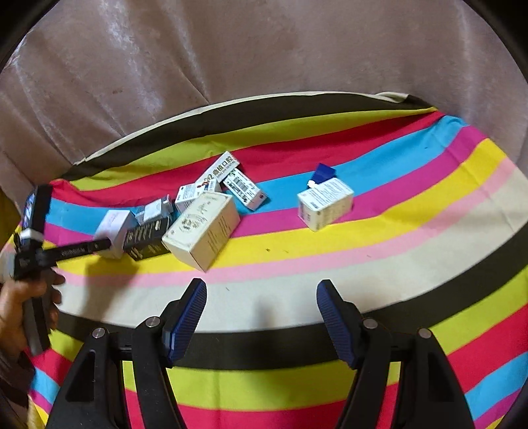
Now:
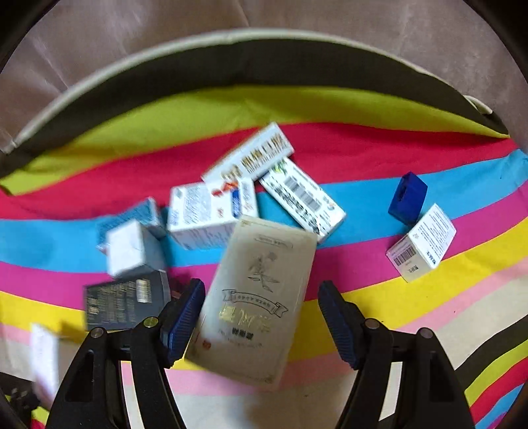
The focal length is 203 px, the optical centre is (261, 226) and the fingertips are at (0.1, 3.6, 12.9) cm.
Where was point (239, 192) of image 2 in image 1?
[208, 185]
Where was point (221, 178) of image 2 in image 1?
[202, 180]
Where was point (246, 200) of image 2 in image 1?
[210, 188]
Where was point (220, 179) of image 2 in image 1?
[202, 181]
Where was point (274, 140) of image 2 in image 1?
[227, 159]
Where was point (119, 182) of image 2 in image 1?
[153, 186]
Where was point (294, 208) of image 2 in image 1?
[236, 191]
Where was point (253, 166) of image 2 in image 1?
[218, 174]
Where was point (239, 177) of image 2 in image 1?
[211, 179]
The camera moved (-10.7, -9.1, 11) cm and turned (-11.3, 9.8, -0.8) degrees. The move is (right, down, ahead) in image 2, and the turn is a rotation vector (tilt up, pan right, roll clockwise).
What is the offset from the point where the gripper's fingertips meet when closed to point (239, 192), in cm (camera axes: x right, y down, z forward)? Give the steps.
Match in image 1: (208, 185)
Lens distortion: too large to triangulate
Depth by eye ≈ 14.3 cm
Right of the camera = (x - centre x) * depth / focal length = (239 - 261) * 14.3 / 203 = -1.5 cm
Down from the camera = (y - centre y) * depth / focal length = (192 - 226) * 14.3 / 203 = -2.4 cm
From the fingertips = (right, down, depth) - fingertips = (-1.5, -2.4, 14.3) - (0.1, 3.6, 12.9) = (-1.6, -6.0, 1.4) cm
Is that point where the fingertips would close? no
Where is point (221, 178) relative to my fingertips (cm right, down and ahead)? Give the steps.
Match in image 1: (202, 180)
Lens distortion: too large to triangulate
Depth by eye ≈ 14.9 cm
Right of the camera ≈ -3.1 cm
Down from the camera ≈ -3.6 cm
From the fingertips = (right, down, depth) - fingertips = (-3.1, -3.6, 14.9) - (0.1, 3.6, 12.9) = (-3.2, -7.2, 2.0) cm
Is that point where the fingertips would close? no
